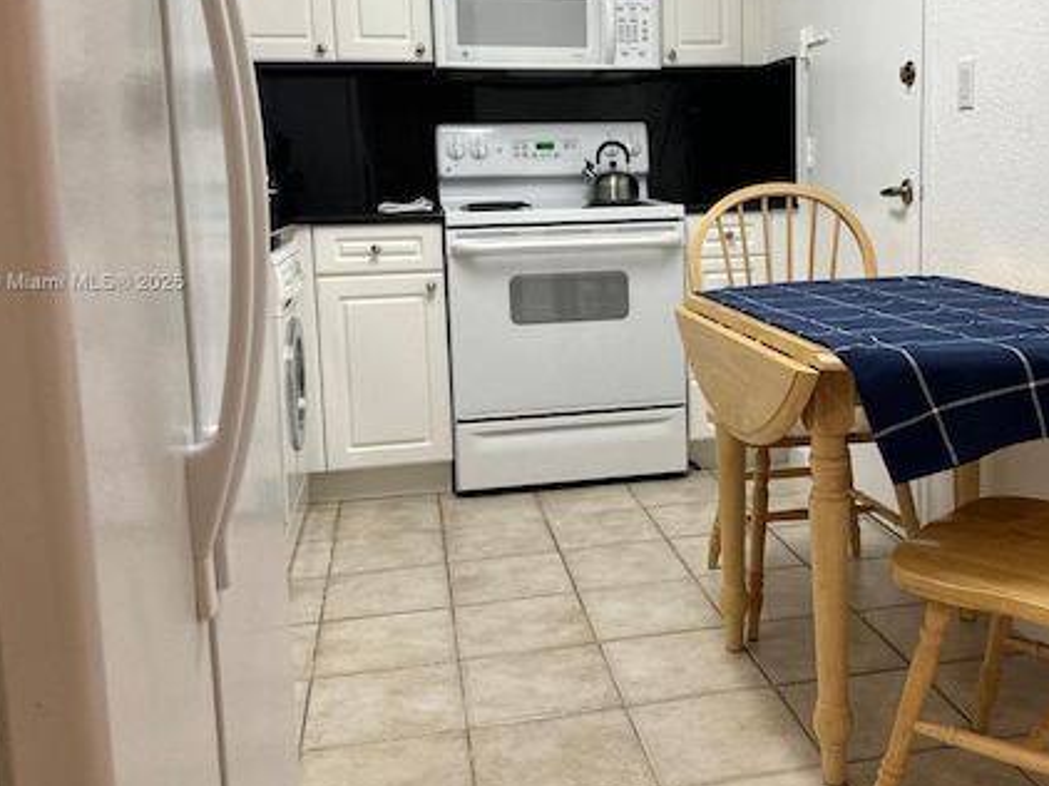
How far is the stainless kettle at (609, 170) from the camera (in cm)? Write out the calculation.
Edge pixels: (612, 139), (612, 206)
True size: about 25.4 cm
Size in the image = 206 - 139 = 67 px
Focal length: about 1070 px
Distance = focal length * true size / size in the image = 1070 * 25.4 / 67 = 405.6 cm
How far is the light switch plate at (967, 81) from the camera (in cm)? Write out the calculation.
Edge pixels: (966, 56), (965, 111)
True size: about 13.4 cm
Size in the image = sqrt((966 - 965)^2 + (111 - 56)^2) = 55 px
Distance = focal length * true size / size in the image = 1070 * 13.4 / 55 = 260.7 cm
